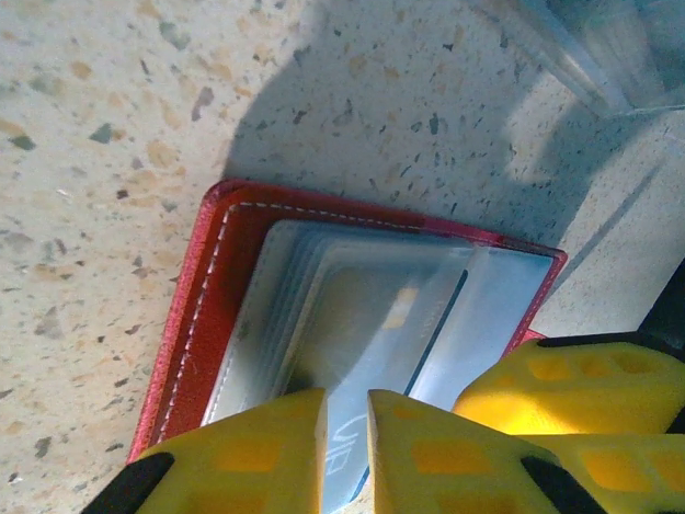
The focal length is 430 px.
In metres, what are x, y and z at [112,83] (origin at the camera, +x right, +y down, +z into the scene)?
(-0.029, -0.022, 0.053)

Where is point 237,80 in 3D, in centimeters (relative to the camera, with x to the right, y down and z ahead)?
(-1.6, -2.6, 6.2)

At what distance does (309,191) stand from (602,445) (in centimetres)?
8.2

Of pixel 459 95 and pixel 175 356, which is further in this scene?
pixel 459 95

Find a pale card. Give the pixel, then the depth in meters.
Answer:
(368, 321), 0.095 meters

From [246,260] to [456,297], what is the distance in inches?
2.87

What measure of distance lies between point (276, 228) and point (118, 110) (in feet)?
0.092

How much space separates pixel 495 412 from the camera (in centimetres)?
11.5

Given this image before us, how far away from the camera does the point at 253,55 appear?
0.062 m

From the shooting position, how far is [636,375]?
0.375 feet

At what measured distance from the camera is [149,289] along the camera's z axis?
2.74 inches

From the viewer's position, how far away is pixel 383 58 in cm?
7.8

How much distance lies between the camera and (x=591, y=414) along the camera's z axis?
0.363 ft

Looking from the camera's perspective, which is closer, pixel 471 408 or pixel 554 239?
pixel 471 408

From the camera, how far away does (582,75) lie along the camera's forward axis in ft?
0.419

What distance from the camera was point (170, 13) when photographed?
0.053 meters

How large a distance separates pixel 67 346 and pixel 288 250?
0.037 m

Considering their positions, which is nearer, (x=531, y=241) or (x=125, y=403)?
(x=125, y=403)
